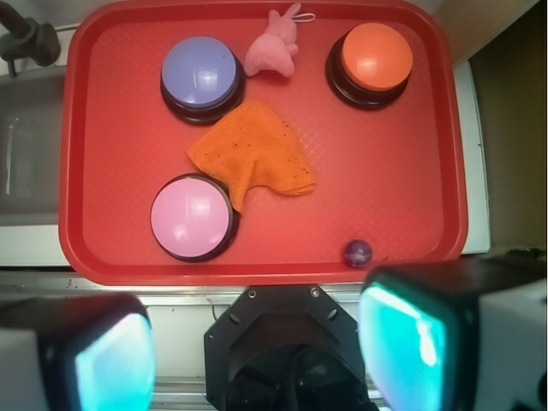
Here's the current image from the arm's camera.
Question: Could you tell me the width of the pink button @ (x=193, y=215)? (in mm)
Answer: It's about 73 millimeters across.

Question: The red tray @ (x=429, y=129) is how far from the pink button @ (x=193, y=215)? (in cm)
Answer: Just about 25.9 centimeters.

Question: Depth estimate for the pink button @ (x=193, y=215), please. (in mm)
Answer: It's roughly 247 millimeters from the lens.

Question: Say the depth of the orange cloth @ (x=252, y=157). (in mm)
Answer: It's about 247 millimeters away.

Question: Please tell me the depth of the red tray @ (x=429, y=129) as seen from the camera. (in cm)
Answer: The camera is 29.2 centimeters from the red tray @ (x=429, y=129).

